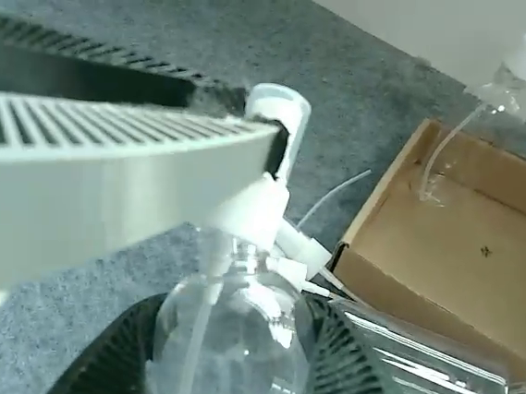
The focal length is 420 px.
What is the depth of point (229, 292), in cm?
10.0
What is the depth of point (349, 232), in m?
0.249
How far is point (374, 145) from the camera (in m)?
0.376
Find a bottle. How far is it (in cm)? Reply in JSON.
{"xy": [232, 340], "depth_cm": 9.8}
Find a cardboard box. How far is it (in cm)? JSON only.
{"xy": [447, 268], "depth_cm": 29.2}
